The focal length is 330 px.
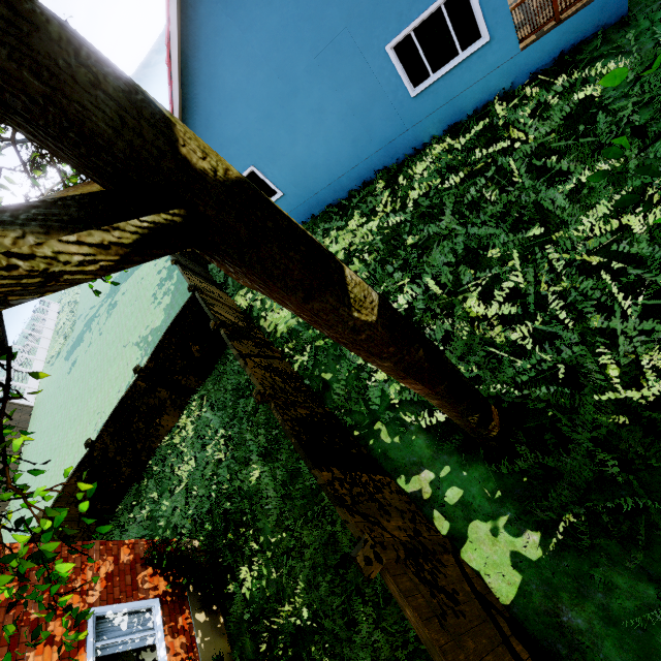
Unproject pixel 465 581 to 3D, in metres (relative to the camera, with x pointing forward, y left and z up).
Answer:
(4.69, -1.91, -3.57)

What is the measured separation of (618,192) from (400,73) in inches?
231

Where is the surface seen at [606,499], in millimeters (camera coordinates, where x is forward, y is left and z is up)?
(4688, -3918, -2395)

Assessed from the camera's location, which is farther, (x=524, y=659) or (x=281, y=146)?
(x=281, y=146)

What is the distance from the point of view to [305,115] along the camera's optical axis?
9398mm

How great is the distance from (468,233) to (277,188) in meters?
6.82

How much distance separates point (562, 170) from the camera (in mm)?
7172

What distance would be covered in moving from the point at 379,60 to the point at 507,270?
6168 millimetres

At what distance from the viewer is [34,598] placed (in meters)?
3.01

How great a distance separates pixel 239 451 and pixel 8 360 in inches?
306

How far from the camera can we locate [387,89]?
28.7 feet

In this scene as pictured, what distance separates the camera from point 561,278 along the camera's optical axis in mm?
6301

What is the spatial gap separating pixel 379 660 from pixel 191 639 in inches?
171

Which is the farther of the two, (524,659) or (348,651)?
(348,651)

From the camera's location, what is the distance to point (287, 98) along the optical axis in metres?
9.04

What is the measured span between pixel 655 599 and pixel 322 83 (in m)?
11.6

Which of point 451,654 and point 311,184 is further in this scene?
point 311,184

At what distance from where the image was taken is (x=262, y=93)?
8.95 m

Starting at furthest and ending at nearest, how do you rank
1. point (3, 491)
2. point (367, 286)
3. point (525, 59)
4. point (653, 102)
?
point (525, 59) > point (653, 102) > point (3, 491) > point (367, 286)

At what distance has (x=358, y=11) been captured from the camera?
293 inches

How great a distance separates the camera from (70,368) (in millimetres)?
29625

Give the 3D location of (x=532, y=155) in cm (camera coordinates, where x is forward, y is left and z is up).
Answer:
(760, -464, 403)

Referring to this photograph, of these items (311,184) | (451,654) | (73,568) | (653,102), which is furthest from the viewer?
(311,184)
